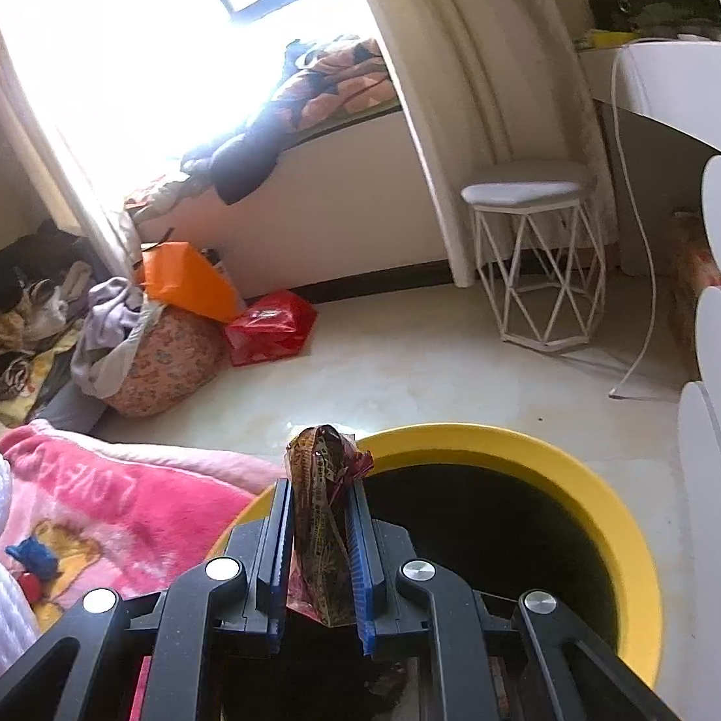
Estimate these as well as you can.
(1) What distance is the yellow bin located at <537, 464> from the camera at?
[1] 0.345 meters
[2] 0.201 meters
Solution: [2] 0.201 meters
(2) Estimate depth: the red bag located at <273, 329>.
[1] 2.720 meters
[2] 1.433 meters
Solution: [2] 1.433 meters
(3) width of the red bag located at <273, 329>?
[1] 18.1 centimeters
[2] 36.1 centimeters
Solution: [2] 36.1 centimeters
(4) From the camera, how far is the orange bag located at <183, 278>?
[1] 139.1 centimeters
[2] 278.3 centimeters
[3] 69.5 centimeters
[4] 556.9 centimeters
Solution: [1] 139.1 centimeters
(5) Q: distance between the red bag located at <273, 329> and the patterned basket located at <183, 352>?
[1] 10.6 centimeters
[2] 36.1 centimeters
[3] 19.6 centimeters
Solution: [2] 36.1 centimeters
